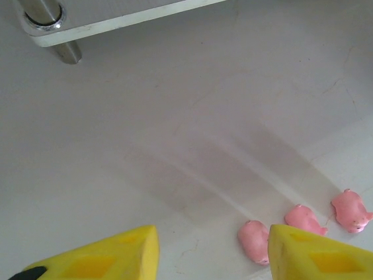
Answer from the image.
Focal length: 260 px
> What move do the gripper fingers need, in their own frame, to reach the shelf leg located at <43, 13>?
Left 13.1 centimetres; up 7.5 centimetres; forward 15.2 centimetres.
